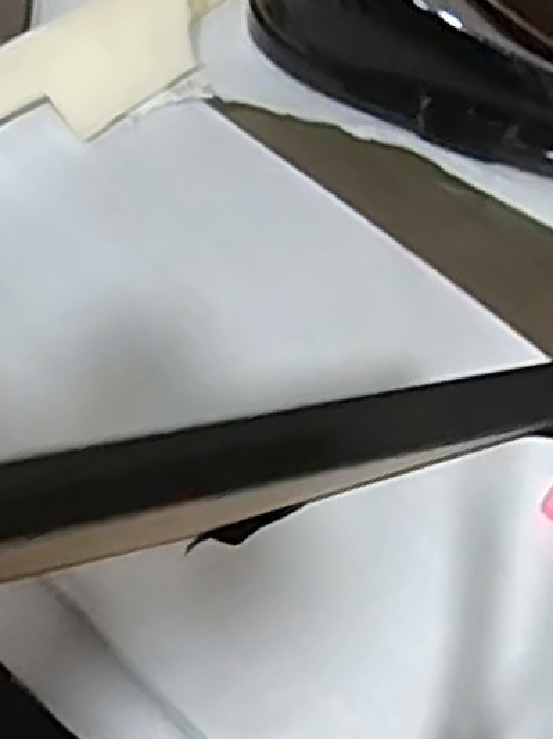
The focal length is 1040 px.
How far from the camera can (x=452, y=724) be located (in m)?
0.454

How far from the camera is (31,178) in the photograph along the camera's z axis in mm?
587

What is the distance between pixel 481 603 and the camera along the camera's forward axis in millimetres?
481

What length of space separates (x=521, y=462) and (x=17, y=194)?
31.2cm

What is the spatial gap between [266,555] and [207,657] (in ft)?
0.174

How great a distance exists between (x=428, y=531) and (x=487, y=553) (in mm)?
29

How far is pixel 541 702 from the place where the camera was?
0.457m

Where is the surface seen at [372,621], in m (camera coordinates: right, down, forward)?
(0.044, 0.115, 0.478)

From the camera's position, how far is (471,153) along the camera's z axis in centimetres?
59.4

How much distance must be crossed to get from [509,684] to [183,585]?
15.1 cm

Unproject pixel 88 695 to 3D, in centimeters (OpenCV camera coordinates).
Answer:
(-9.0, 15.5, 50.4)

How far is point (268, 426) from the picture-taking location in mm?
189

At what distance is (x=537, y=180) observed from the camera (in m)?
0.593

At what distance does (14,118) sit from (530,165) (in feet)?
0.962

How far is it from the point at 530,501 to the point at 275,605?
0.132 meters

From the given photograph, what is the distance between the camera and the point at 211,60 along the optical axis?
2.016 ft

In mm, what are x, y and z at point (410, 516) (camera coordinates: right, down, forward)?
(64, 70, 496)

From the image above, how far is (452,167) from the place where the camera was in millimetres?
597
